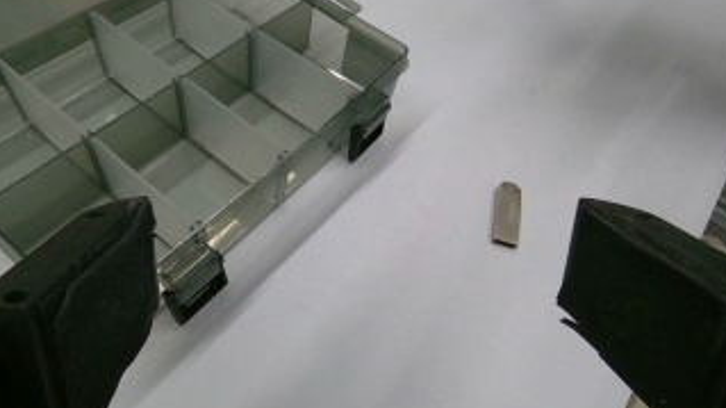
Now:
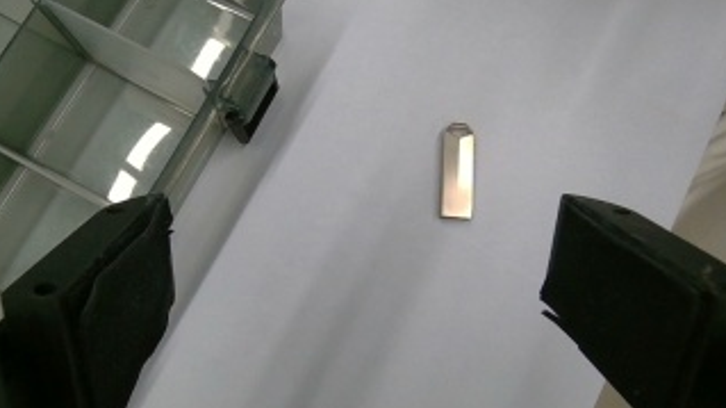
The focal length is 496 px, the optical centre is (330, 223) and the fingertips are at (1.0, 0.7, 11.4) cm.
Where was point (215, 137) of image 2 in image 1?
[331, 152]
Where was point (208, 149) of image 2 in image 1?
[325, 158]
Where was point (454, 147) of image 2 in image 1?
[505, 196]
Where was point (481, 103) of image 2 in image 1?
[526, 174]
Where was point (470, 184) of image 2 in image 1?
[517, 224]
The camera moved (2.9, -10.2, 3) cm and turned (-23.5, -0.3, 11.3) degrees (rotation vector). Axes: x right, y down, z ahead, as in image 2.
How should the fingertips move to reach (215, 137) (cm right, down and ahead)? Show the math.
Match in image 1: (331, 152)
Lens distortion: small
Corrected for the turn = (331, 152) rotated by (23.5, 0.3, -11.3) degrees = (295, -80)
Disparity in y = -80 - 137 = -217 px
Pixels from centre = -80 - 223 = -303 px
Depth = (focal length · move down - pixels from centre · move ahead) / disparity = (496 · (-10.2) - (-303) · 3) / (-217) = (-5059.2 - (-909)) / (-217) = -4150.2 / (-217) = 19.1 cm
Right of the camera = (x - centre x) · depth / focal length = (215 - 330) · 19.1 / 496 = -4.4 cm
Down from the camera = (y - centre y) · depth / focal length = (137 - 223) · 19.1 / 496 = -3.3 cm
Offset = (right, down, depth) - fingertips = (-4.4, -3.3, 19.1) - (1.0, 0.7, 11.4) = (-5.4, -4.0, 7.7) cm
Between the fingers? no
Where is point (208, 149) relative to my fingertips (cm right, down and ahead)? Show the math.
Match in image 1: (325, 158)
Lens distortion: small
Corrected for the turn = (325, 158) rotated by (23.5, 0.3, -11.3) degrees = (290, -71)
Disparity in y = -71 - 149 = -220 px
Pixels from centre = -71 - 223 = -294 px
Depth = (focal length · move down - pixels from centre · move ahead) / disparity = (496 · (-10.2) - (-294) · 3) / (-220) = (-5059.2 - (-882)) / (-220) = -4177.2 / (-220) = 19.0 cm
Right of the camera = (x - centre x) · depth / focal length = (208 - 330) · 19.0 / 496 = -4.7 cm
Down from the camera = (y - centre y) · depth / focal length = (149 - 223) · 19.0 / 496 = -2.8 cm
Offset = (right, down, depth) - fingertips = (-4.7, -2.8, 19.0) - (1.0, 0.7, 11.4) = (-5.7, -3.5, 7.6) cm
Between the fingers? no
